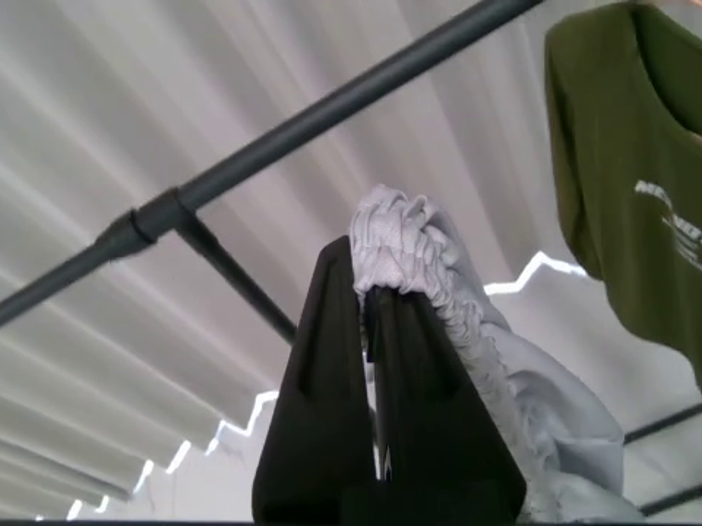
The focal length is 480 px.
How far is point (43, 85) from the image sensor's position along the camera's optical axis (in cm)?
82.3

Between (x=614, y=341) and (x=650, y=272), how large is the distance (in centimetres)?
72.5

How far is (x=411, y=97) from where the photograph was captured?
1.040m

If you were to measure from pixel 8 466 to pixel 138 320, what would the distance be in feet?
2.463

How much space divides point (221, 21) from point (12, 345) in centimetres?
97.8

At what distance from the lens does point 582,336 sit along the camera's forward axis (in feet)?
4.390

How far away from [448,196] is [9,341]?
1.196 metres

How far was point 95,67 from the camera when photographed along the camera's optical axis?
0.829 meters

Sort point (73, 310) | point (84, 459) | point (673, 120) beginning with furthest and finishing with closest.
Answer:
point (84, 459)
point (73, 310)
point (673, 120)

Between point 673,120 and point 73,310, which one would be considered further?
point 73,310

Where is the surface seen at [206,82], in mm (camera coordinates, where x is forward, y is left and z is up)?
(895, 277, 349)

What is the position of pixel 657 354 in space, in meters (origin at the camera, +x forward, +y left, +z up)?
(1.227, -0.766, -0.229)

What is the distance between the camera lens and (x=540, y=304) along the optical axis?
1.454 meters

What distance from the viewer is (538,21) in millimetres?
1015

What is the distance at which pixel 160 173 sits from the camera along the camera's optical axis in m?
1.009

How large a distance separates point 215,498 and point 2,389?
2.384 feet

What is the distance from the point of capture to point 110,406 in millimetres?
1402

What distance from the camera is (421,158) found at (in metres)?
1.153

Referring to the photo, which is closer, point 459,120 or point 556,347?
point 459,120

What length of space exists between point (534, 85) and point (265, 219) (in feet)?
2.289

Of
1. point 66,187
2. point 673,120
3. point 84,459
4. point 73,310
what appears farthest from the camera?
point 84,459

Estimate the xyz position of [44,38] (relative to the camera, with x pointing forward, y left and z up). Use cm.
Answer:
(77.8, 53.0, 39.0)

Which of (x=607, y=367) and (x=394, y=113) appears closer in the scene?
(x=394, y=113)
